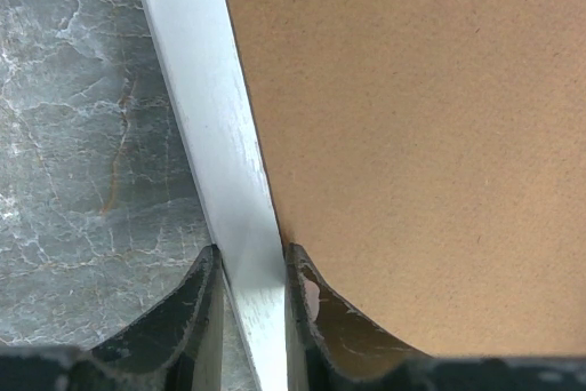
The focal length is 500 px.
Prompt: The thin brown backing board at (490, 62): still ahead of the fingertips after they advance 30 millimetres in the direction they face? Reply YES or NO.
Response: YES

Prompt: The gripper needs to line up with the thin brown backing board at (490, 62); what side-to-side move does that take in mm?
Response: right 72 millimetres

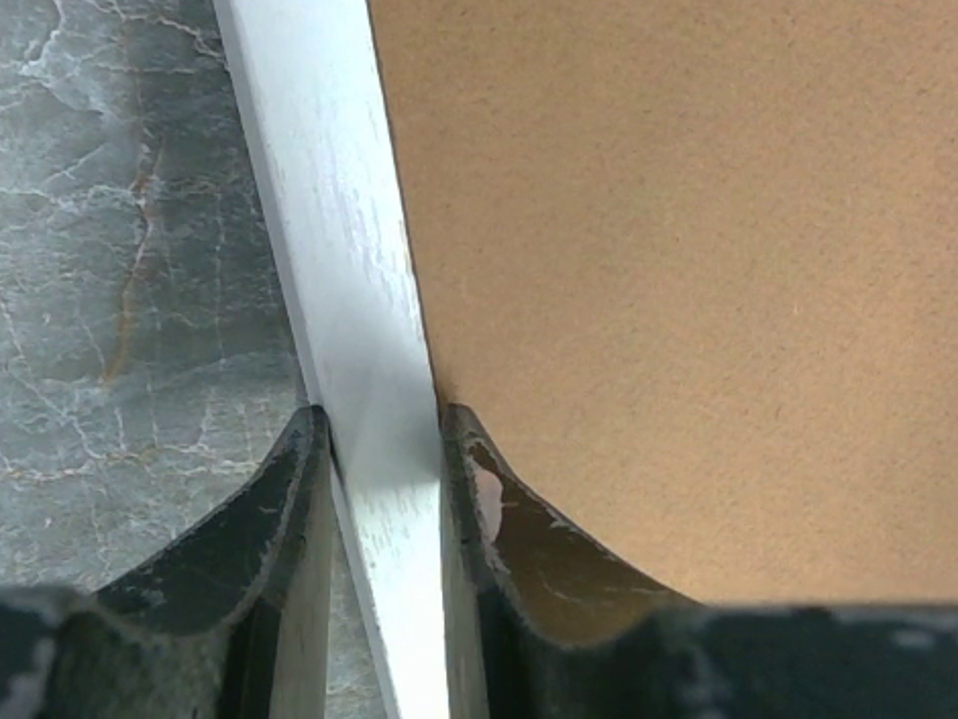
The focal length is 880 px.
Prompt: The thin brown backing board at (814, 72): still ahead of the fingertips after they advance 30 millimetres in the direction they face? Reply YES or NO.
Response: YES

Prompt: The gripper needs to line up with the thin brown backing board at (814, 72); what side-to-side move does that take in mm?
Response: right 74 millimetres

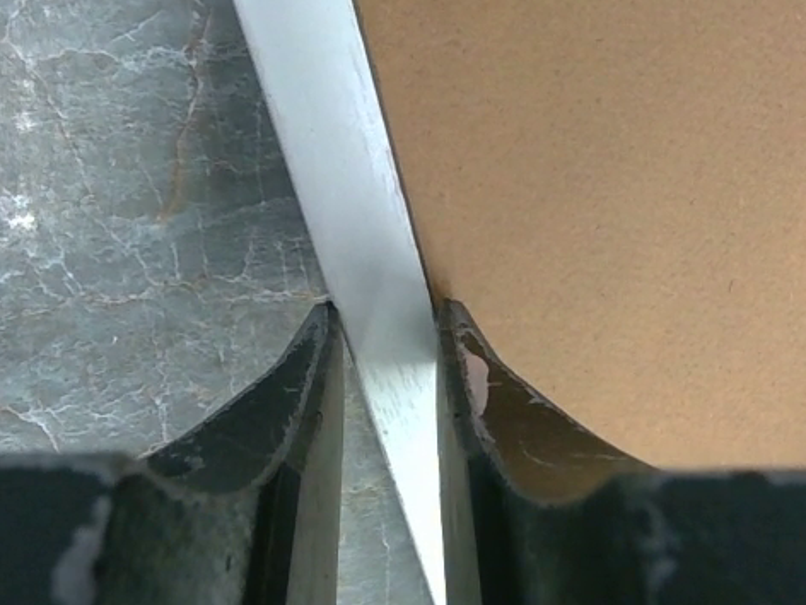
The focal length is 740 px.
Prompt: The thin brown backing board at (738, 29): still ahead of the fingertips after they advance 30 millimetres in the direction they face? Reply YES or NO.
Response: YES

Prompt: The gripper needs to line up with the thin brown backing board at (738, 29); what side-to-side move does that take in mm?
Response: right 71 millimetres

